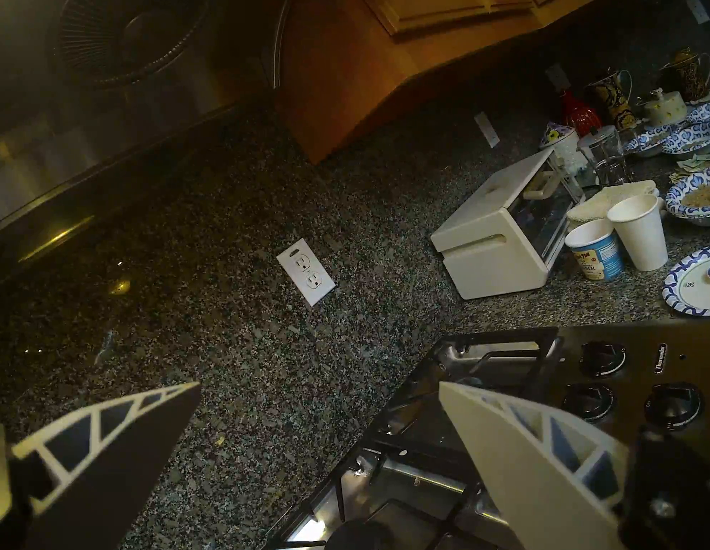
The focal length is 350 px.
the spot at <80, 87> depth estimate (cm) = 33.9
3D dist the spot at <80, 87> to the spot at <467, 193> (cm) = 88.2
line length the spot at <443, 44> to the spot at <49, 35> (cm) = 53.9
the spot at <432, 172> ↔ the spot at <654, 269> distance (cm) = 53.5
greater camera distance (the spot at <49, 35>, the spot at <299, 14>) = spot at <299, 14>
